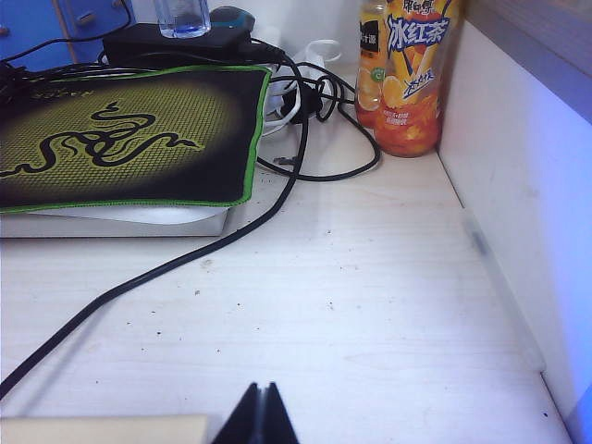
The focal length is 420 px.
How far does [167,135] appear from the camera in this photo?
0.349 m

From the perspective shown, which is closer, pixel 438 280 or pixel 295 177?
pixel 438 280

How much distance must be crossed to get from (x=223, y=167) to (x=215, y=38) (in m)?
0.235

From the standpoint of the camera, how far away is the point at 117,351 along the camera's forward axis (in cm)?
26.4

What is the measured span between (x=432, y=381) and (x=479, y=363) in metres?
0.032

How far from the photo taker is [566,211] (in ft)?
0.722

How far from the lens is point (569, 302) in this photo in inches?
8.59

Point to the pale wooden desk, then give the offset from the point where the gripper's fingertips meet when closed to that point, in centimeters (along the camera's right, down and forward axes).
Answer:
(351, 315), offset (4.3, 2.6, 18.4)

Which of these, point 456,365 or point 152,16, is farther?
point 152,16

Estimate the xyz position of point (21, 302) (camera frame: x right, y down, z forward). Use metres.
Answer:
(-0.198, 0.058, 0.300)

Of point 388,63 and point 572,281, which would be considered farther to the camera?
point 388,63

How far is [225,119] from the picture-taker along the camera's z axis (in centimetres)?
36.5

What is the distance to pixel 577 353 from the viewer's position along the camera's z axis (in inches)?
8.33

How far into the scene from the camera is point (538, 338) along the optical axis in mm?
249

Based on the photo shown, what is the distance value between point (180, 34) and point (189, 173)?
0.249 meters

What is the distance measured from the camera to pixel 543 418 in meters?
0.222

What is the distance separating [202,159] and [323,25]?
0.425 meters

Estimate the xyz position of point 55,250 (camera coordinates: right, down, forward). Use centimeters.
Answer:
(-19.9, 2.4, 34.2)
